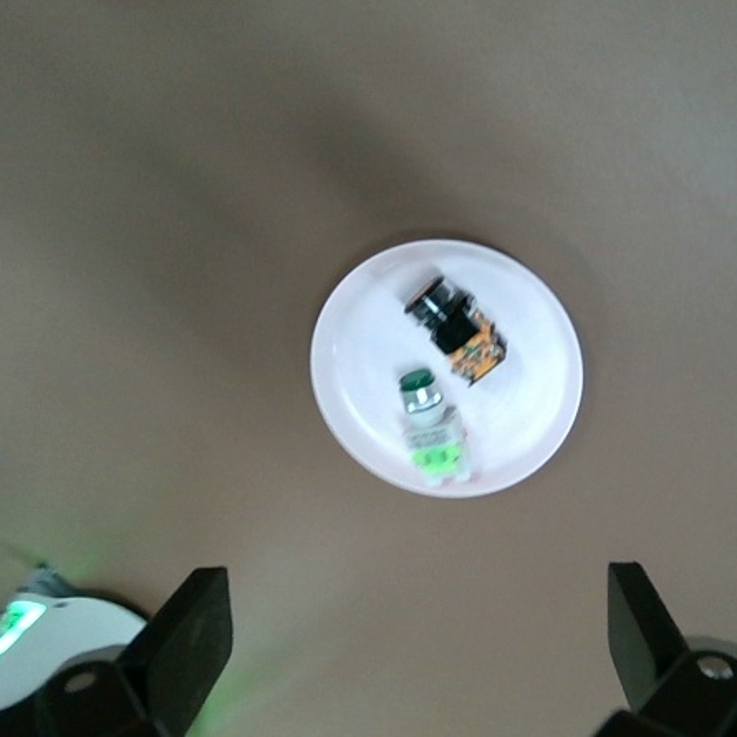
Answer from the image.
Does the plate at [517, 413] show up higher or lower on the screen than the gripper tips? higher
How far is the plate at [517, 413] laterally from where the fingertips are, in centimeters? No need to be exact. 5 centimeters right
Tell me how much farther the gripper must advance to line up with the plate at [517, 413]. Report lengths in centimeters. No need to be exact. 27 centimeters
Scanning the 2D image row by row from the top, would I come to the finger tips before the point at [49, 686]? yes
